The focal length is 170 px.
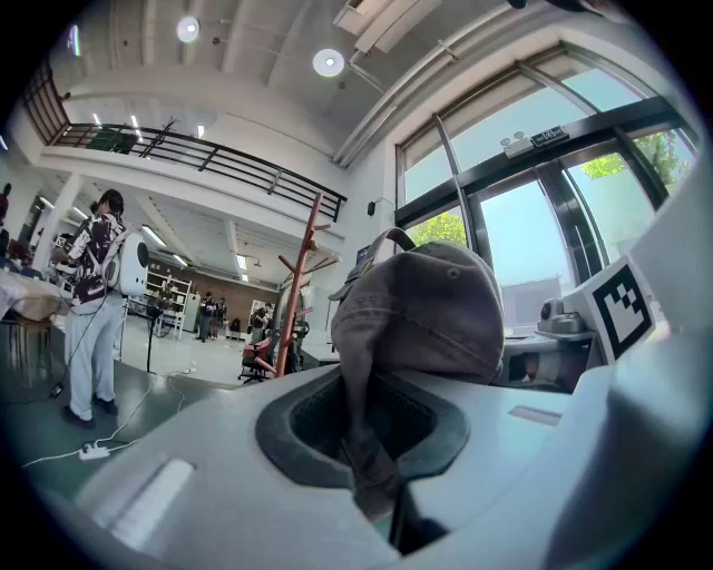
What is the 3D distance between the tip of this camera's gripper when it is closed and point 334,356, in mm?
1905

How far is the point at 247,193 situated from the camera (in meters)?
2.06

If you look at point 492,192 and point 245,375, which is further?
point 245,375

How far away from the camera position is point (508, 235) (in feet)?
3.53

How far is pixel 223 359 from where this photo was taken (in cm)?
344.7

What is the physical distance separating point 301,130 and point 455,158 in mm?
3290

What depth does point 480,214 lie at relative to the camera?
1.30 meters

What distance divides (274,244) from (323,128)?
110.04 inches

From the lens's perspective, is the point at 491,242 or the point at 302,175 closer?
the point at 491,242

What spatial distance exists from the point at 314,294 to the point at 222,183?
2257 mm

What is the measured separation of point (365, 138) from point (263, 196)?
2.37m

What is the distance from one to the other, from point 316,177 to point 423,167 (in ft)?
6.90

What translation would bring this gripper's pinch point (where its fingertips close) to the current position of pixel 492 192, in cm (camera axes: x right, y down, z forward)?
(127.4, -91.8, 109.5)

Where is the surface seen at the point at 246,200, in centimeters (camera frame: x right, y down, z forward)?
(-160.4, -122.4, 207.4)

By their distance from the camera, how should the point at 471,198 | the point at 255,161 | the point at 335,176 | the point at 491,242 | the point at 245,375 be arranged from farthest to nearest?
the point at 335,176 > the point at 245,375 > the point at 255,161 > the point at 471,198 > the point at 491,242

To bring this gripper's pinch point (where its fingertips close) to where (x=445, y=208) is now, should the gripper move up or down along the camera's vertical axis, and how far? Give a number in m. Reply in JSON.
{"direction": "up", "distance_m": 0.907}

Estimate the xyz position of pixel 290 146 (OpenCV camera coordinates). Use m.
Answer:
(-1.398, -2.931, 2.854)

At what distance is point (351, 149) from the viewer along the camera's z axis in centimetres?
313.4

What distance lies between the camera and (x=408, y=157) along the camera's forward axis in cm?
256.7

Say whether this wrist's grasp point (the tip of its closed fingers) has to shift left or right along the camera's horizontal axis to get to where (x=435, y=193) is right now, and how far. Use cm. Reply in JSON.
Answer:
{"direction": "right", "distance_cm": 90.7}

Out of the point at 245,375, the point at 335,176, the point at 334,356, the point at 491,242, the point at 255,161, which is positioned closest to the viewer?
the point at 491,242

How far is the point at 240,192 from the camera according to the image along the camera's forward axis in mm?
1987

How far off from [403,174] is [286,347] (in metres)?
3.05

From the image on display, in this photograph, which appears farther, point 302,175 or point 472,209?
point 302,175

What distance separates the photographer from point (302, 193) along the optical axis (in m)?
2.85

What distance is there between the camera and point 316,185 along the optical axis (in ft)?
9.86

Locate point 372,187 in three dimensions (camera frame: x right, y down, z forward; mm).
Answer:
(266, -1555, 2485)
